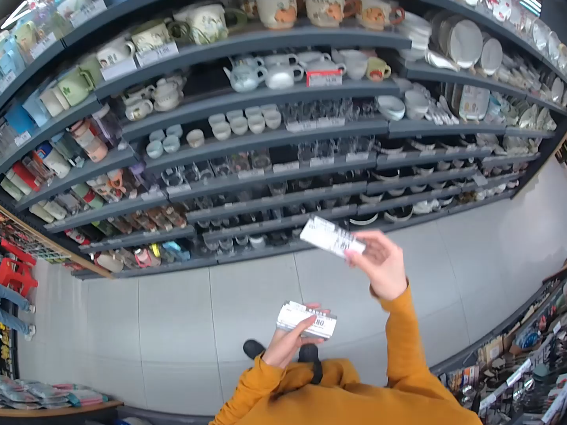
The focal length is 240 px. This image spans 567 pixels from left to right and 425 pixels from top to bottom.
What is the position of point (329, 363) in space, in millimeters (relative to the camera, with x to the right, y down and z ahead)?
(146, 442, 604)

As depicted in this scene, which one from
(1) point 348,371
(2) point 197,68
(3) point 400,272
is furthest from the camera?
(2) point 197,68

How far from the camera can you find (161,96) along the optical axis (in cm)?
56.7

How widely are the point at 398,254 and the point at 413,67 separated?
626mm

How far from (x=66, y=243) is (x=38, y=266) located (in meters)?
1.488

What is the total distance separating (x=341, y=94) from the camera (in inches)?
31.79

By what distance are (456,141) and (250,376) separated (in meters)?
1.400

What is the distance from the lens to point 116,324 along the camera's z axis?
1.403 metres

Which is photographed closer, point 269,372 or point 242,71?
point 269,372

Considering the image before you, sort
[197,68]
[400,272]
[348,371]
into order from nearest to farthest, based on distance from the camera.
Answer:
[400,272], [348,371], [197,68]

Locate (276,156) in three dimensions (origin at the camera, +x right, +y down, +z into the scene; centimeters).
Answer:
(-2.7, -21.9, 93.7)

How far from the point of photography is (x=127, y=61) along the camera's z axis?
0.415 meters

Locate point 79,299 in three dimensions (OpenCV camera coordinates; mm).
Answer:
(-1795, 779, 1474)

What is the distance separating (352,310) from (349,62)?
148.9 centimetres

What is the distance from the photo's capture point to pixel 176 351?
1.327m

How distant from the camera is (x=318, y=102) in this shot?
0.785m

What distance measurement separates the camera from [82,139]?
57.5cm

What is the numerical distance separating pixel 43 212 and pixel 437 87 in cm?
211.6

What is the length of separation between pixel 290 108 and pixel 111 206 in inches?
35.45

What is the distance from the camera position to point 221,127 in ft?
2.472

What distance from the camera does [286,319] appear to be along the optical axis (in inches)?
15.72
